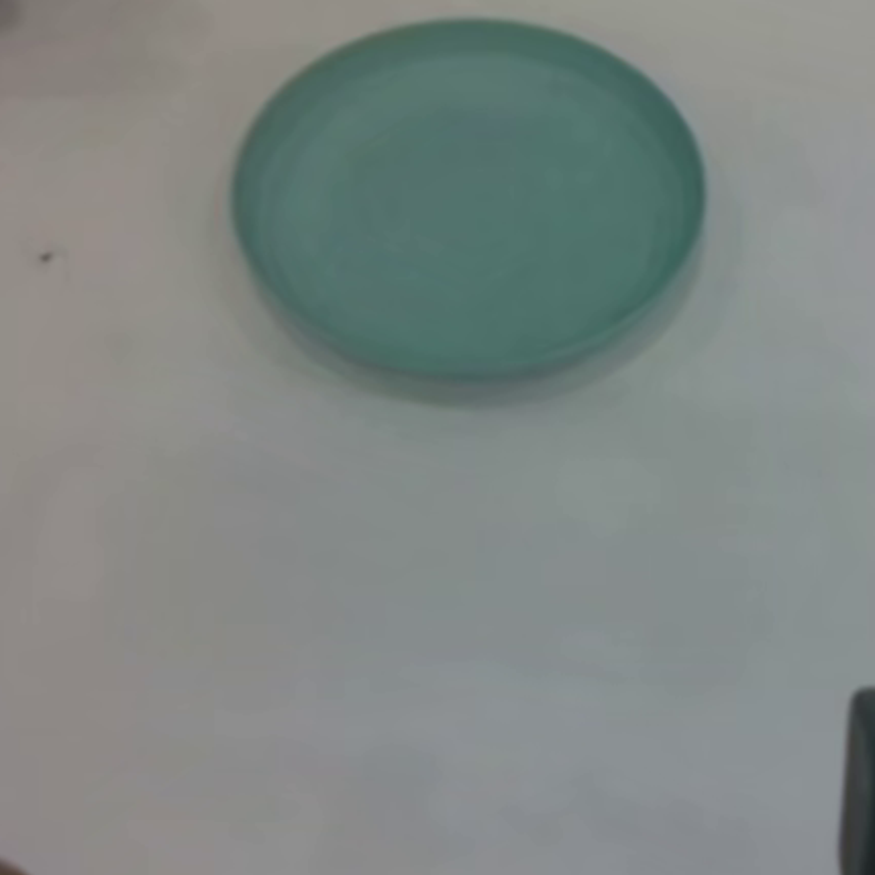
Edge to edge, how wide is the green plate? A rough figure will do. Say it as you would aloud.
twenty centimetres

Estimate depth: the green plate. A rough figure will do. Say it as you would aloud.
fifty-six centimetres

